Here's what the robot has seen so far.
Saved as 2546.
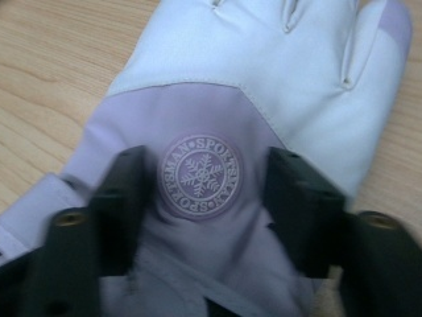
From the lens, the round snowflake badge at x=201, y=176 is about 3.6 inches away.
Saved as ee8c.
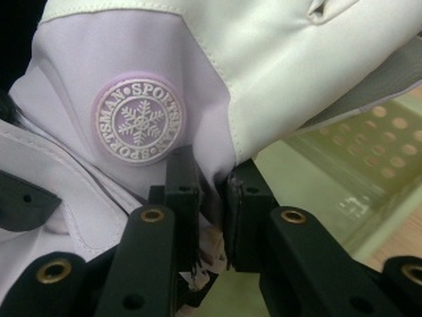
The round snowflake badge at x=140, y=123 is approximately 1.0 inches in width.
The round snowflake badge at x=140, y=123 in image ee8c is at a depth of 3.4 inches.
